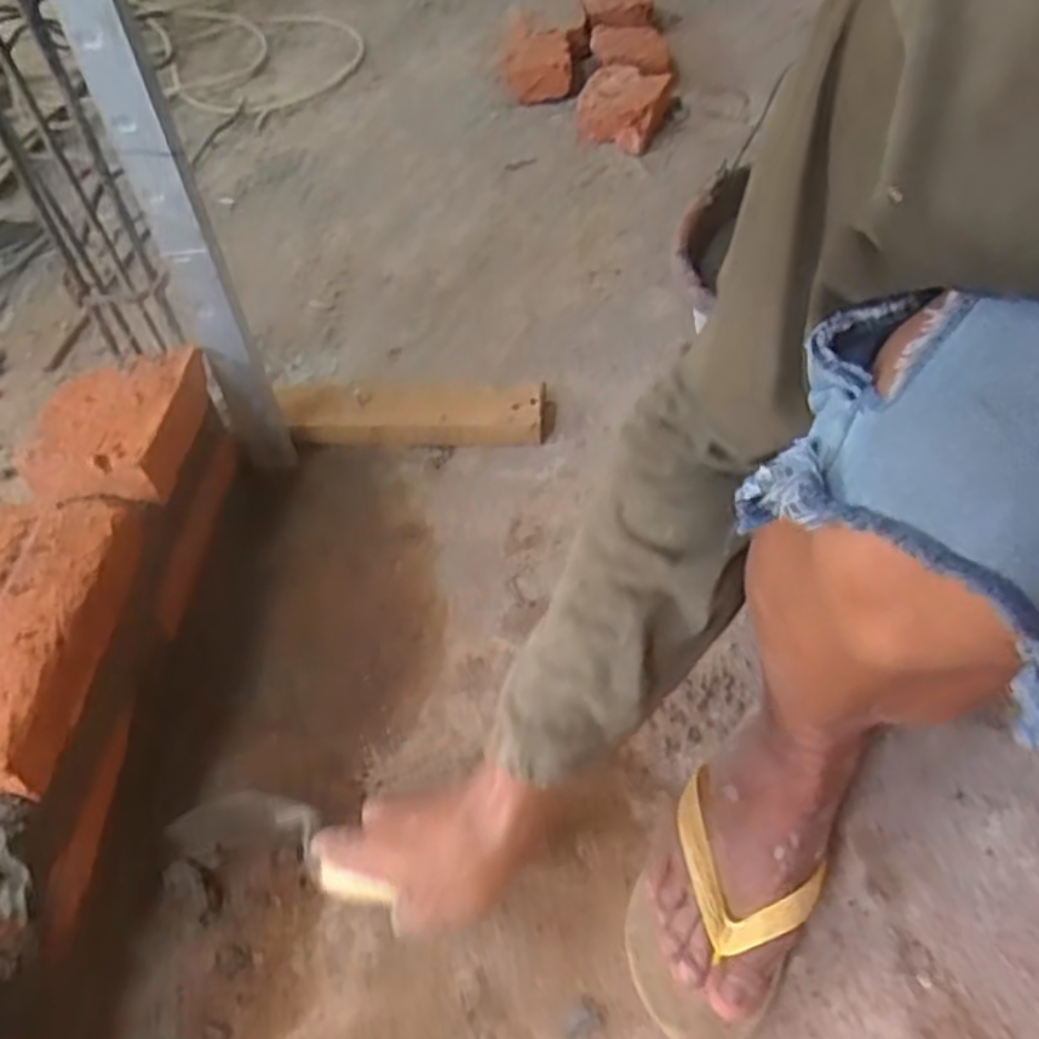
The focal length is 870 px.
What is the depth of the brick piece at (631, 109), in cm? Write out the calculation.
Opposite edges: (577, 106), (669, 106)
Actual size ≈ 12.4 cm
Apparent size = 669 - 577 = 92 px
Distance from the camera = focal length × actual size / apparent size = 870 × 12.4 / 92 = 117.3 cm
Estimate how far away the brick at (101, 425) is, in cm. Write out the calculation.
Opposite edges: (36, 421), (203, 421)
Actual size ≈ 12.9 cm
Apparent size = 203 - 36 = 167 px
Distance from the camera = focal length × actual size / apparent size = 870 × 12.9 / 167 = 67.2 cm
